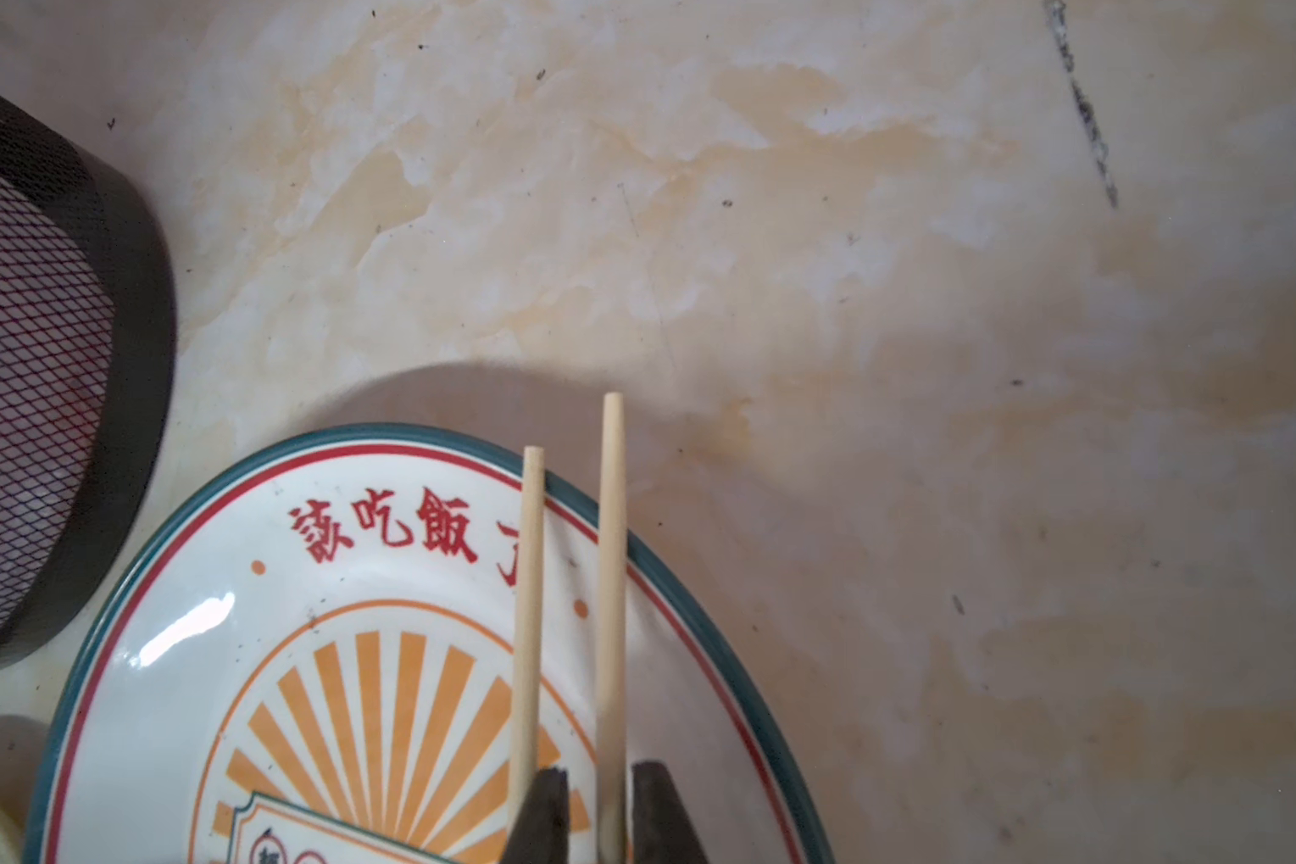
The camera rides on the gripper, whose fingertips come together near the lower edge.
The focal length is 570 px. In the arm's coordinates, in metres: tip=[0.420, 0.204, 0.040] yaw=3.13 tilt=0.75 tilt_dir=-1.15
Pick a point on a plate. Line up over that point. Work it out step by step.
Plate: pixel (190, 565)
Where the gripper would land: (597, 816)
Gap right in the image ≈ -0.115 m
Gap up in the image ≈ 0.042 m
Image right, in the arm's axes = (cos(yaw), sin(yaw)) = (cos(3.13), sin(3.13)) = (-1.000, 0.012)
Image up, in the arm's axes = (-sin(yaw), cos(yaw)) = (-0.012, -1.000)
Move = gap right · image right + gap up · image up = -0.115 · (-1.000, 0.012) + 0.042 · (-0.012, -1.000) = (0.114, -0.043) m
Goal = tip + move = (0.420, 0.204) + (0.114, -0.043) = (0.534, 0.161) m
Length of the move = √(0.114² + (-0.043)²) = 0.122 m
Already lined up (within 0.02 m)? 0.122 ≥ 0.02, so no
